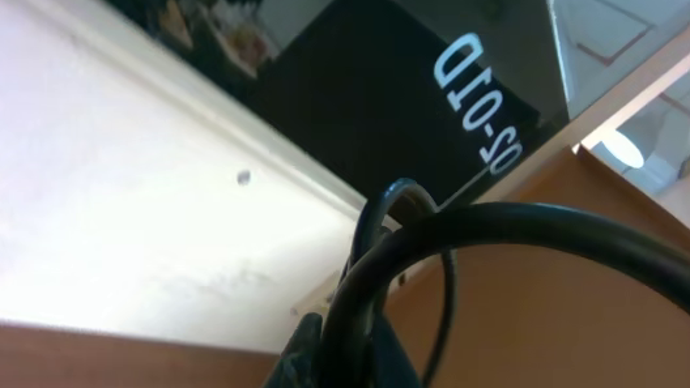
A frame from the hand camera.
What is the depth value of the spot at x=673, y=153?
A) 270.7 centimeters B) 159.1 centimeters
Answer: B)
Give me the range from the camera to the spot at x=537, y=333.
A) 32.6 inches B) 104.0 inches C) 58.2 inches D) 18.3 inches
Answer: A)
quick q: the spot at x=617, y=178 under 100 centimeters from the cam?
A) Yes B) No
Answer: A)
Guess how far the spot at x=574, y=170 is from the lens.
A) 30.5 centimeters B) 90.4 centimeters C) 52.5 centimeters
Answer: B)
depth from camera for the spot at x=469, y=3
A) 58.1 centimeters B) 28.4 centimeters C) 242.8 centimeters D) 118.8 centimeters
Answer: A)
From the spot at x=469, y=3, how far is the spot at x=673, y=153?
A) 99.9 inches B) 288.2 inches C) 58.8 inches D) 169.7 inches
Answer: C)
